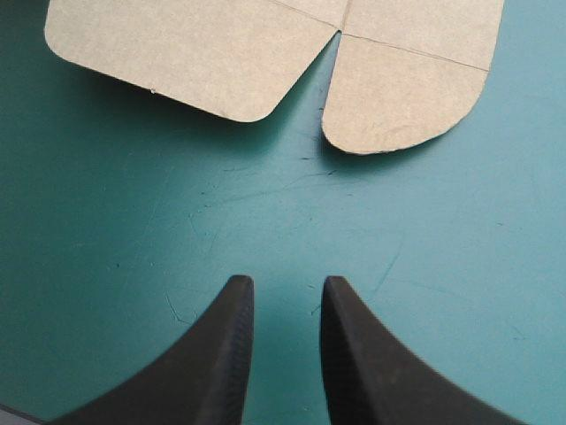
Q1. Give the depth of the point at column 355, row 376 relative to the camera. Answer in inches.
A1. 3.0 inches

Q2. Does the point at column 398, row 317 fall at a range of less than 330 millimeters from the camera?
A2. yep

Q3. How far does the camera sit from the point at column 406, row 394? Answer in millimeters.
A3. 68 millimeters

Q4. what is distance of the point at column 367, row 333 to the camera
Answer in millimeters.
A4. 88 millimeters

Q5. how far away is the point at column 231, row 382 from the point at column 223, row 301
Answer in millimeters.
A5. 21 millimeters

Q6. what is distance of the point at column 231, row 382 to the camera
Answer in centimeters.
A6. 8.2 centimeters

